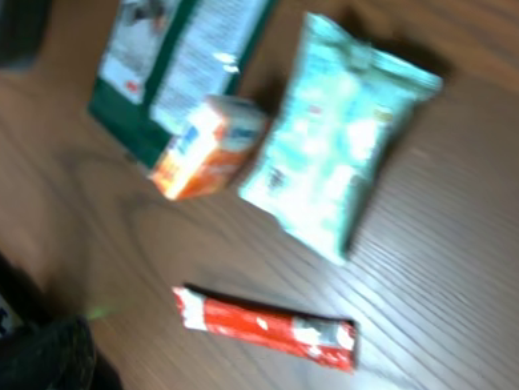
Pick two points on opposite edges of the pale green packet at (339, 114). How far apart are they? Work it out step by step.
True span ≈ 12.3 cm
Opposite edges: (281, 224), (374, 49)
Apparent span = √((374 - 281)² + (224 - 49)²) = 198 px
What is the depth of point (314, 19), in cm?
25.8
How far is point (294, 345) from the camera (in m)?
0.298
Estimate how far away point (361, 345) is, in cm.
28.4
